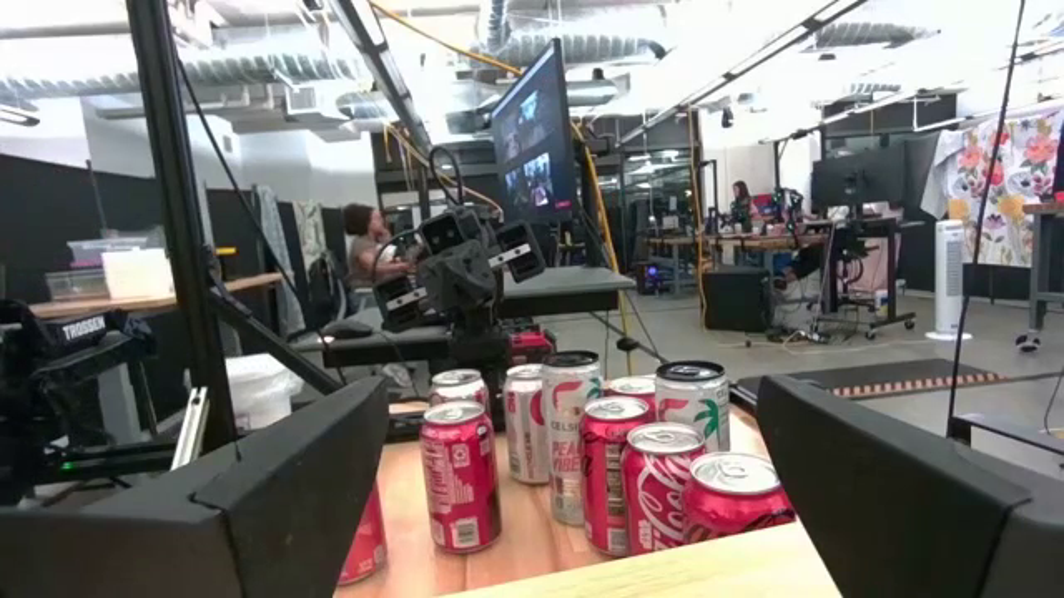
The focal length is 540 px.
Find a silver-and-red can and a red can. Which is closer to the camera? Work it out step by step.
Silver-and-red can: at (522, 389), depth: about 57.3 cm
Red can: at (737, 504), depth: about 31.1 cm
Comparison: 31.1 < 57.3
Closer to the camera: red can
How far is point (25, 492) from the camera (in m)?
0.723
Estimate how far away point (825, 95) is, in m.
5.099
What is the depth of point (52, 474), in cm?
71.2
